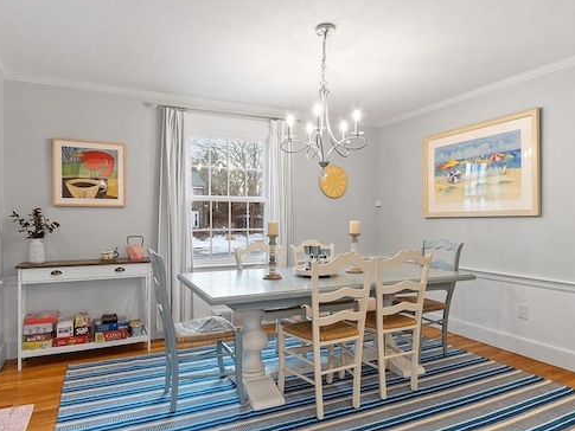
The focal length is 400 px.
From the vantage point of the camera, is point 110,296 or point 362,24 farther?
point 110,296

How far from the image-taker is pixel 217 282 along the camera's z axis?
2764 millimetres

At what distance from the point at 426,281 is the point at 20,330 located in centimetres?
323

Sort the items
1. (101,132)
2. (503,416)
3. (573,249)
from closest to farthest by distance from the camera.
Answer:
(503,416) < (573,249) < (101,132)

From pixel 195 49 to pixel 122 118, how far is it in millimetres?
1355

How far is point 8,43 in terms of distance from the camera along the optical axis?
2915mm

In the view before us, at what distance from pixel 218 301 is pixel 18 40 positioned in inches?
95.2

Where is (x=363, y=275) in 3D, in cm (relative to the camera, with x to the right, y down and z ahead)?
(58, 46, 302)

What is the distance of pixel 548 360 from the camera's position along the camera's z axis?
3.31m

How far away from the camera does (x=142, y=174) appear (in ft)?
13.2

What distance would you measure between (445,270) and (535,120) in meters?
1.50

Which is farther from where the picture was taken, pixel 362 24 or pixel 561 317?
pixel 561 317

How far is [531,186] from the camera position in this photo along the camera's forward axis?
345cm

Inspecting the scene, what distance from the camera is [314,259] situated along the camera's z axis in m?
2.88

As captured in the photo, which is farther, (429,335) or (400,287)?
(429,335)

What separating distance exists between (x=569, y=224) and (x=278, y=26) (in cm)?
274

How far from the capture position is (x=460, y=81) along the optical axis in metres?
3.68

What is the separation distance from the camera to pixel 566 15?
2.50 meters

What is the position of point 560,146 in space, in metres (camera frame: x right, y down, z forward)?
(2.24, -0.57, 3.27)

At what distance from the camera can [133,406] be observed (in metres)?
2.57

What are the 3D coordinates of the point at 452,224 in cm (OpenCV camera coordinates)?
(176, 10, 423)

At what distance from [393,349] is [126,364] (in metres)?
2.22

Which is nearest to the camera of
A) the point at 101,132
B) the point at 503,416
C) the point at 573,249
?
the point at 503,416
